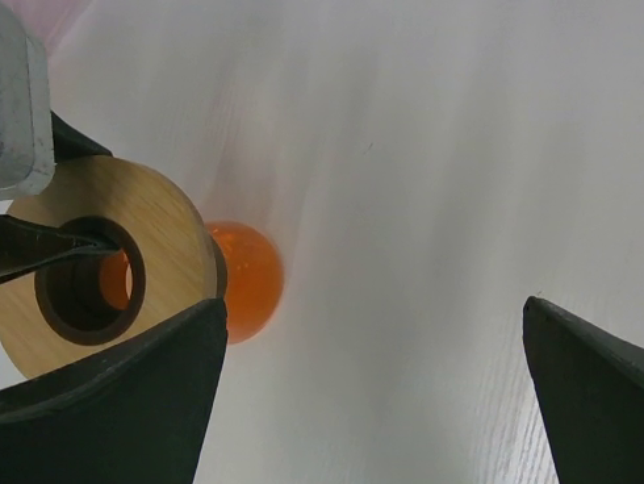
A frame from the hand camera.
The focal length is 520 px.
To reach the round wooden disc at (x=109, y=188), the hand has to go left.
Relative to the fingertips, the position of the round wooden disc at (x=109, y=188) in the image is higher.
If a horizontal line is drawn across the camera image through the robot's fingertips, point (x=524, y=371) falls below it.
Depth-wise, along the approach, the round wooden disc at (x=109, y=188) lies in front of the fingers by 9.5 cm.
